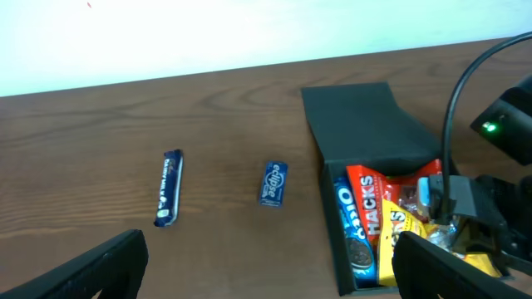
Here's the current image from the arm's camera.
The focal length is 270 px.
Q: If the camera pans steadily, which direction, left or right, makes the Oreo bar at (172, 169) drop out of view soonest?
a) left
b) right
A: b) right
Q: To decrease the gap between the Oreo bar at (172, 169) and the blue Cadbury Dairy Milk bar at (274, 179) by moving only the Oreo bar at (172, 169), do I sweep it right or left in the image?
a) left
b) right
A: b) right
